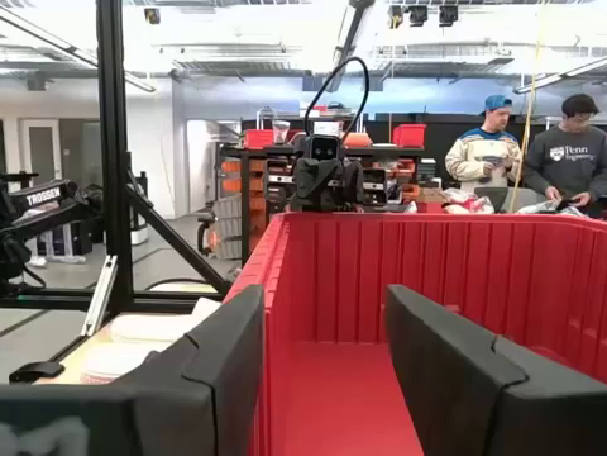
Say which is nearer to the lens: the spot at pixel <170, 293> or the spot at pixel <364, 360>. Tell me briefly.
Looks like the spot at pixel <364, 360>.
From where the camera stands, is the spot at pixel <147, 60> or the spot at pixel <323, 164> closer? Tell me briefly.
Looks like the spot at pixel <323, 164>.
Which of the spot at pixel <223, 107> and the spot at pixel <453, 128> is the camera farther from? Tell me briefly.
The spot at pixel <223, 107> is further away.
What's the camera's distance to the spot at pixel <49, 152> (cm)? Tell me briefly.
The spot at pixel <49, 152> sits about 525 centimetres away.
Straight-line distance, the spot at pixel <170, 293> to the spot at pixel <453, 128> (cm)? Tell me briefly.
Looks like 349 centimetres.
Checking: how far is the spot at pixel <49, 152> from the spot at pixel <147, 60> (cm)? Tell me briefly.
Straight line: 178 centimetres.
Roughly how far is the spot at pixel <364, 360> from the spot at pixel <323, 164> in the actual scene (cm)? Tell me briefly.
Around 27 centimetres, point to point.
